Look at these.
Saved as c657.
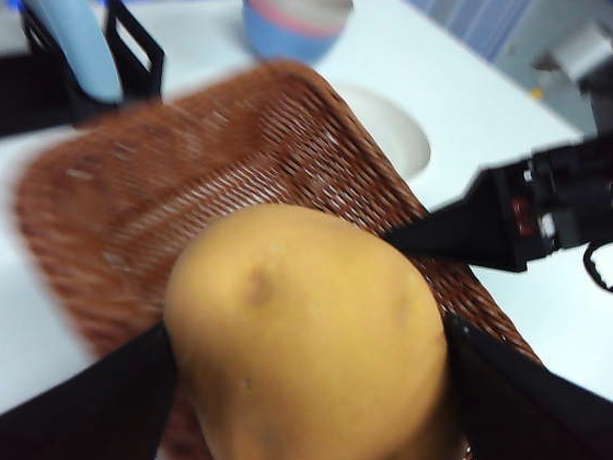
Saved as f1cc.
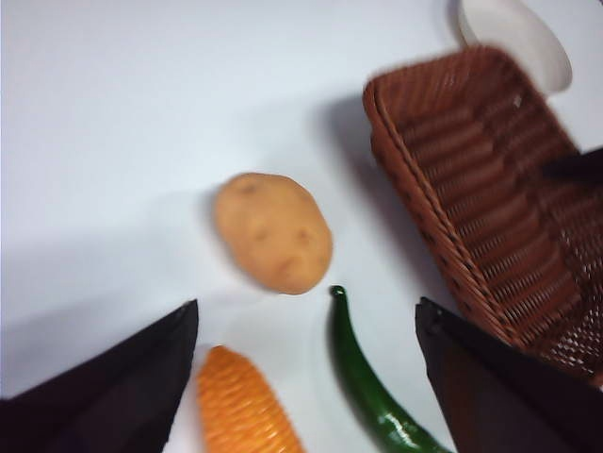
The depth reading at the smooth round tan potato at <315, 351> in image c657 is 0.095 meters.
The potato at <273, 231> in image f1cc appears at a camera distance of 0.261 meters.
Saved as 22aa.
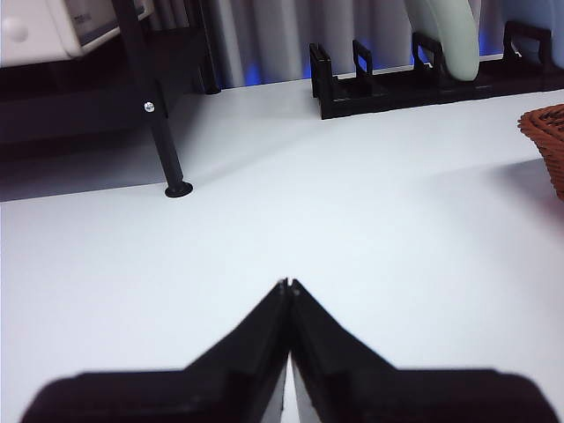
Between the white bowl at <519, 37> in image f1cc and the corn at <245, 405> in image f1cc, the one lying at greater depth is the white bowl.
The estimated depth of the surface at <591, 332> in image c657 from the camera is 0.564 meters.
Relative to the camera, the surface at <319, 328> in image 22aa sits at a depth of 0.095 meters.
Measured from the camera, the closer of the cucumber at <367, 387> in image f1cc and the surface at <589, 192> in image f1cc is the cucumber at <367, 387> in image f1cc.
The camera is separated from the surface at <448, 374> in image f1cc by 0.109 meters.
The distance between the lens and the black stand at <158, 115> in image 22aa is 0.367 meters.
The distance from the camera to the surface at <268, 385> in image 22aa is 0.089 meters.
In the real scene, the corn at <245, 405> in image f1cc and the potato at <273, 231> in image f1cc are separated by 0.098 meters, point to point.
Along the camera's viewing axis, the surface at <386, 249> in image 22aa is 0.310 meters out.
